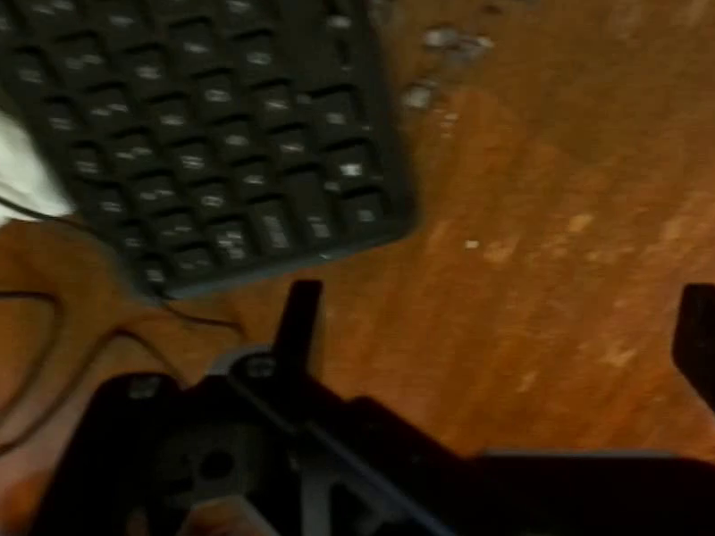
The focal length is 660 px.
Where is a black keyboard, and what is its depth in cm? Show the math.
Pixel: (168, 29)
Endpoints: (14, 109), (368, 23)
Size in the image = √((368 - 14)² + (109 - 23)²) = 364 px
Physical size ≈ 12.8 cm
Depth = focal length · physical size / size in the image = 660 · 12.8 / 364 = 23.2 cm
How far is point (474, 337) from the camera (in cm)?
36.0
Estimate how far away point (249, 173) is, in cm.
26.0
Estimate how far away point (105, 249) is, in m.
0.27
